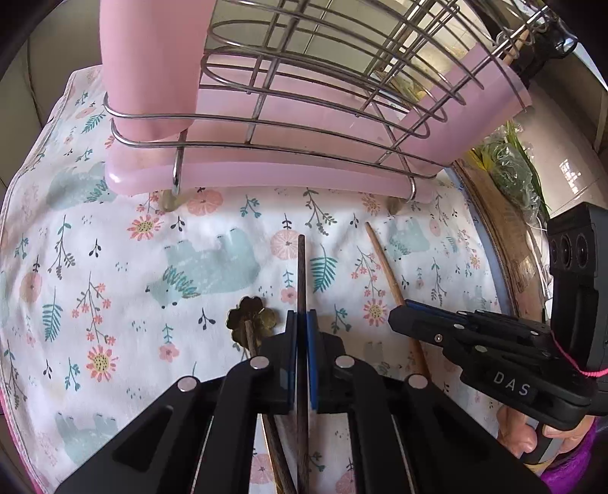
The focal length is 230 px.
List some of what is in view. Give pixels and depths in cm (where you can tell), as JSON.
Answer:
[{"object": "wire rack", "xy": [304, 95]}, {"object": "flower-ended utensil", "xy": [250, 319], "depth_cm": 12.4}, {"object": "floral cloth", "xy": [113, 266], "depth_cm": 10.3}, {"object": "dark chopstick", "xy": [301, 274], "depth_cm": 14.1}]

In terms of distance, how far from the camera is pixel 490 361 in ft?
0.249

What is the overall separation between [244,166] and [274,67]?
2.33 inches

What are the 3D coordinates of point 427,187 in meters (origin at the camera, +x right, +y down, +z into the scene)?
(0.117, -0.067, 0.189)

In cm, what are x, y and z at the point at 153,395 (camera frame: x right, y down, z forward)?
(-7.8, 7.1, 8.9)

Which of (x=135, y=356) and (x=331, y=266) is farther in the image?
(x=331, y=266)

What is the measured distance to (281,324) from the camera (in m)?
0.131

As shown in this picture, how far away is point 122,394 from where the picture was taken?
80 millimetres

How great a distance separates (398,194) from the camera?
0.178 metres

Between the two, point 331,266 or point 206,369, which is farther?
point 331,266

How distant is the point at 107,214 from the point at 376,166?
190 millimetres

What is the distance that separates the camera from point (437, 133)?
0.139 m

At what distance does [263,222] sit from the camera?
0.149 metres

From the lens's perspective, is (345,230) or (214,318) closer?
(214,318)

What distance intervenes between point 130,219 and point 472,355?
0.209 meters

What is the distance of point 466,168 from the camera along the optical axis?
0.983ft

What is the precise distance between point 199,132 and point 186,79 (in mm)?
38

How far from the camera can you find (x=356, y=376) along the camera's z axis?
7.2cm
